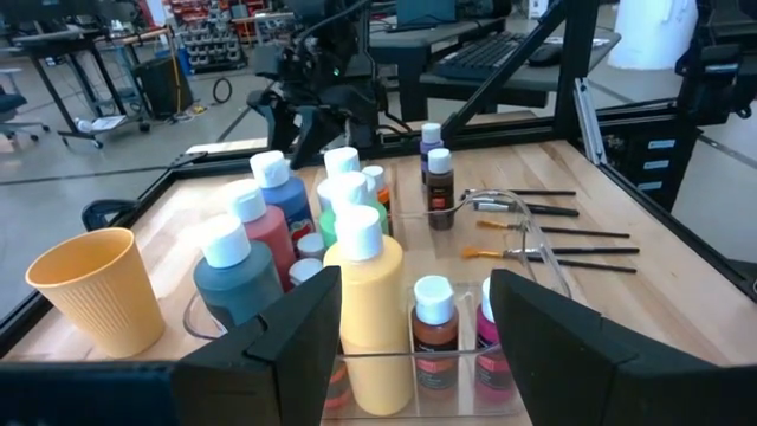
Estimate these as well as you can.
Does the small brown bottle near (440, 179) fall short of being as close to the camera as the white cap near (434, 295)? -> yes
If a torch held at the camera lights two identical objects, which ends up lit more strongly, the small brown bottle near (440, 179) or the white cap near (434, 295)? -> the white cap
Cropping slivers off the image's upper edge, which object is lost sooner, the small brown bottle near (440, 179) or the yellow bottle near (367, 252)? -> the small brown bottle
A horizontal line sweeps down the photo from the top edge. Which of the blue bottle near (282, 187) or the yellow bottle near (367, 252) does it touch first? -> the blue bottle
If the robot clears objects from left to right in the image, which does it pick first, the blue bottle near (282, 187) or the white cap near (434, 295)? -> the blue bottle
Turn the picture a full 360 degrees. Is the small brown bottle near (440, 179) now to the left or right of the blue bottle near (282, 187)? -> right
